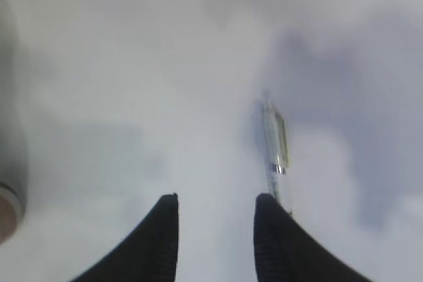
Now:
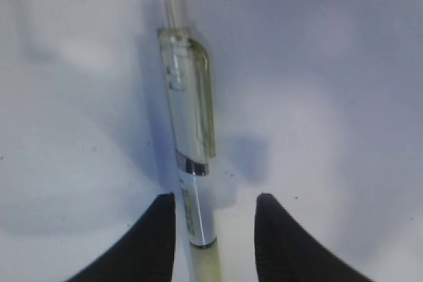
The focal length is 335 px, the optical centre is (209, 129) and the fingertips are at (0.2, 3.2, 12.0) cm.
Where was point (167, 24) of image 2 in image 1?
[266, 107]
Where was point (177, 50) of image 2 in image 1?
[270, 117]
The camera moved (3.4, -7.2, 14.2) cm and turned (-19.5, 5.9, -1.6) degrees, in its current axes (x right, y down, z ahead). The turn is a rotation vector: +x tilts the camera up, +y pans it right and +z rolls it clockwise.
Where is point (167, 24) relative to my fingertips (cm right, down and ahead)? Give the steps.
Same point in image 1: (266, 107)
Lens distortion: small
Without the rotation = (266, 107) rotated by (19.5, -5.9, 1.6) degrees = (236, -13)
Parallax in x = 236 − 167 = 69 px
Pixels from centre = 236 − 209 = 27 px
Depth = (focal length × move right − pixels from centre × move ahead) ÷ parallax = (335 × 3.4 − 27 × 14.2) ÷ 69 = (1139 − 383.4) ÷ 69 = 755.6 ÷ 69 = 11.0 cm
Right of the camera = (x − centre x) × depth ÷ focal length = (167 − 209) × 11.0 ÷ 335 = -1.4 cm
Down from the camera = (y − centre y) × depth ÷ focal length = (24 − 129) × 11.0 ÷ 335 = -3.4 cm
From the fingertips = (right, down, depth) − fingertips = (-1.4, -3.4, 11.0) − (0.2, 3.2, 12.0) = (-1.6, -6.6, -1.0) cm
If I closed now, would that point be between the fingertips? no
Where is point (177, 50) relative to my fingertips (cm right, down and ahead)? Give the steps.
Same point in image 1: (270, 117)
Lens distortion: small
Without the rotation = (270, 117) rotated by (19.5, -5.9, 1.6) degrees = (240, -1)
Parallax in x = 240 − 177 = 63 px
Pixels from centre = 240 − 209 = 31 px
Depth = (focal length × move right − pixels from centre × move ahead) ÷ parallax = (335 × 3.4 − 31 × 14.2) ÷ 63 = (1139 − 440.2) ÷ 63 = 698.8 ÷ 63 = 11.1 cm
Right of the camera = (x − centre x) × depth ÷ focal length = (177 − 209) × 11.1 ÷ 335 = -1.1 cm
Down from the camera = (y − centre y) × depth ÷ focal length = (50 − 129) × 11.1 ÷ 335 = -2.6 cm
From the fingertips = (right, down, depth) − fingertips = (-1.1, -2.6, 11.1) − (0.2, 3.2, 12.0) = (-1.3, -5.8, -0.9) cm
If I closed now, would that point be between the fingertips? no
